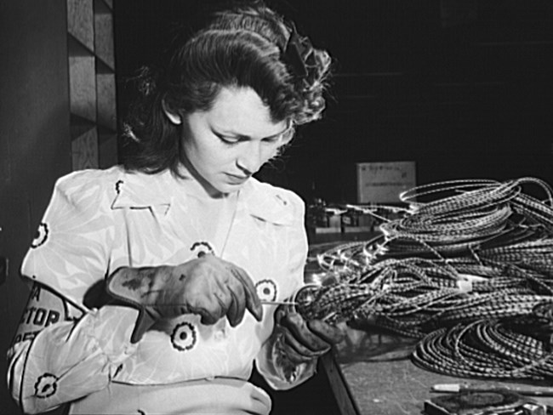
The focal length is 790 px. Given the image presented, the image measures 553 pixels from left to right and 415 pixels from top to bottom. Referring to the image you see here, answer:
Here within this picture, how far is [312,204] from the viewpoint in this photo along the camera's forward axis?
1457 millimetres

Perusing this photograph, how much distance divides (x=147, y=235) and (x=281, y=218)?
247 mm

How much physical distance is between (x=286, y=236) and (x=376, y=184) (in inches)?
8.2

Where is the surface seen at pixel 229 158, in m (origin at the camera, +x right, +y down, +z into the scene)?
(-0.08, -0.08, 1.37)

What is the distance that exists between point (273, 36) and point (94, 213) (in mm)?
430

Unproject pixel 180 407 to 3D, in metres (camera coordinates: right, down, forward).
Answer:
(-0.16, 0.34, 1.36)

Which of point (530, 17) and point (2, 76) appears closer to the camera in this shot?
point (2, 76)

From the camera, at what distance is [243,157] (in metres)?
1.38

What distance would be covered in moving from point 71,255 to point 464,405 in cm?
70

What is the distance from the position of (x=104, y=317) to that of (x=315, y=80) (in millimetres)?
555

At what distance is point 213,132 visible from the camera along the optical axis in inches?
53.5

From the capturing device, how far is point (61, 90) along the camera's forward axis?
1.37m

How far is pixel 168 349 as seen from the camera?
1349mm

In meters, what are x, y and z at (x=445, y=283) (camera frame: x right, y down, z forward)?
(0.33, 0.15, 1.54)

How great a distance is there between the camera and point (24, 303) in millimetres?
1339

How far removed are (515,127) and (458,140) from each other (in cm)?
12

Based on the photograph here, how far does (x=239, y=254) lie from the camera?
1.39 metres

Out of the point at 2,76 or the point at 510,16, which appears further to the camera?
the point at 510,16

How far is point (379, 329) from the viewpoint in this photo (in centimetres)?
153

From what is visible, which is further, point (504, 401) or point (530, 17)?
point (530, 17)

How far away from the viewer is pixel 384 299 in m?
1.49
